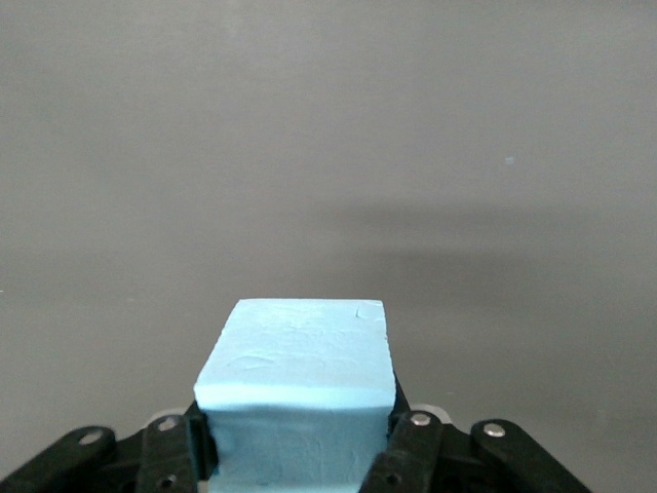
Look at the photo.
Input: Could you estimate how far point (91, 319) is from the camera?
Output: Approximately 58.3 centimeters.
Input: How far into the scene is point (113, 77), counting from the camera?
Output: That's 46.7 centimeters.
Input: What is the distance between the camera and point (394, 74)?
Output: Estimated at 46.5 centimeters.
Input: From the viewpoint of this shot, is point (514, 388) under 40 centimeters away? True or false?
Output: false
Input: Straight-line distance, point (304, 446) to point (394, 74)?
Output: It's about 44.2 centimeters.
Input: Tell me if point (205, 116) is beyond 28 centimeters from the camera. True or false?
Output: true
